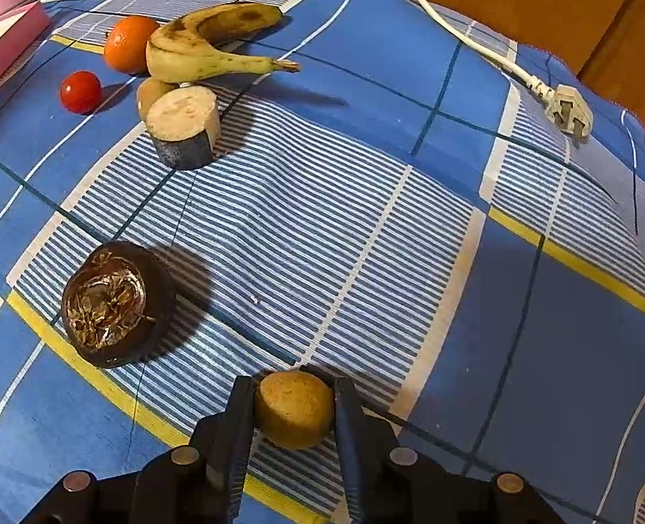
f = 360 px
(1) From this vantage point, how far off is the small tan round fruit at 295,409? In cm, please. Answer in a sentence.
Solution: The small tan round fruit at 295,409 lies at roughly 10.4 cm from the camera.
(2) I'd like the distance from the camera to the pale cut chunk at 182,126. In cm, please. Answer in a sentence.
Solution: The z-distance from the camera to the pale cut chunk at 182,126 is 13.9 cm.
(3) which is deeper the cherry tomato at 80,92 or pixel 66,28
Answer in a sentence.
Solution: In terms of distance to the camera, between the cherry tomato at 80,92 and pixel 66,28 the larger belongs to pixel 66,28.
(4) Of pixel 24,325 and pixel 194,90, which one is farther from the camera? Answer in a sentence.
Solution: Of pixel 194,90 and pixel 24,325, the one sitting further away is pixel 194,90.
(5) What depth does the camera see pixel 420,102 at? In cm, please. Answer in a sentence.
Solution: Pixel 420,102 appears at a camera distance of 18.9 cm.
(6) For pixel 120,270 and pixel 86,207, which is farther from the camera? Answer in a sentence.
Solution: From the camera's viewpoint, the farther of pixel 120,270 and pixel 86,207 is pixel 86,207.
(7) I need to know: is pixel 475,278 over 8.5 cm from the camera?
Solution: yes
